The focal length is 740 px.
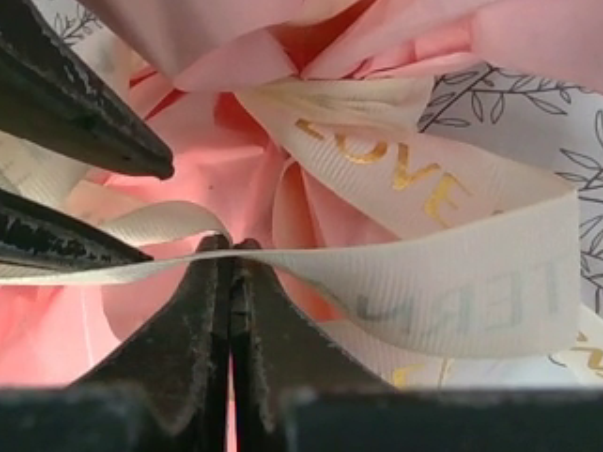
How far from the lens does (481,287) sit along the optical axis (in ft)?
0.397

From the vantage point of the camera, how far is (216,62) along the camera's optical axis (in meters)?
0.123

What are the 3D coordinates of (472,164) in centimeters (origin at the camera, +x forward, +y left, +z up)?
(13.5, -3.1, 1.1)

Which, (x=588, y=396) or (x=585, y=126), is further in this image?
(x=585, y=126)

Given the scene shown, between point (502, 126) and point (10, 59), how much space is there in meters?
0.121

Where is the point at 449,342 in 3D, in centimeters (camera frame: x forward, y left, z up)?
(12.2, -2.4, -1.8)

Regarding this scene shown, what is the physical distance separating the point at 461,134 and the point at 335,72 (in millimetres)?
56

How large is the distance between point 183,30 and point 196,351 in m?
0.052

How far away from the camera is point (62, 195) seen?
0.477 feet

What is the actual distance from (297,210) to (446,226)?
31 millimetres

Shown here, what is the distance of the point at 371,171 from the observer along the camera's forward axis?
0.132 meters

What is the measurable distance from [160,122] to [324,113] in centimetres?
3.6

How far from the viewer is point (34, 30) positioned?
8.9 cm

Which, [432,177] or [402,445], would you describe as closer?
[402,445]

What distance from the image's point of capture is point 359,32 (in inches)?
4.64

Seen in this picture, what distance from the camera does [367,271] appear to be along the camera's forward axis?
0.398 ft

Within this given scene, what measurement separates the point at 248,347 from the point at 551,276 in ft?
0.192

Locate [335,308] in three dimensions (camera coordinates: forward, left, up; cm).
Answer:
(12.7, -0.6, -1.4)

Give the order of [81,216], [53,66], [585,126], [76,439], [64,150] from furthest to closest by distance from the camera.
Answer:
[585,126] → [81,216] → [64,150] → [53,66] → [76,439]

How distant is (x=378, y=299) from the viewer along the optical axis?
122 millimetres

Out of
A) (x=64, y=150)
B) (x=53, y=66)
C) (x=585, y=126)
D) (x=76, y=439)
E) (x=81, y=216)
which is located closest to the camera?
(x=76, y=439)

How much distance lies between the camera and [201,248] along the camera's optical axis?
13.6 cm

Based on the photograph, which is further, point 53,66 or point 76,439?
point 53,66
